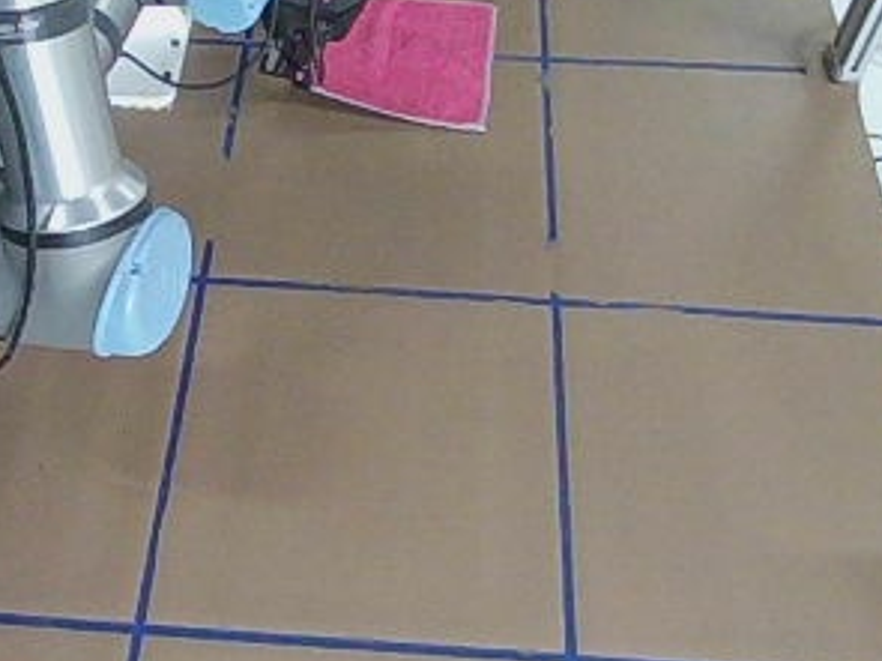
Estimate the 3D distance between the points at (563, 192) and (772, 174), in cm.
26.0
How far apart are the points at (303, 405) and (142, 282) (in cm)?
38.6
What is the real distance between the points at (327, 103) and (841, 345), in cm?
67.4
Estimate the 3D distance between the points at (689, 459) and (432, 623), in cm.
32.1
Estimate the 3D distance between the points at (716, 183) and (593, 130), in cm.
16.5
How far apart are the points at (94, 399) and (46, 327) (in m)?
0.332
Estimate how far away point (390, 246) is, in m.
1.283
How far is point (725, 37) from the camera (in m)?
1.498
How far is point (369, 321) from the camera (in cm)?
122.2
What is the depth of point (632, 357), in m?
1.192
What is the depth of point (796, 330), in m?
1.219
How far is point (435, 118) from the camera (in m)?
1.397
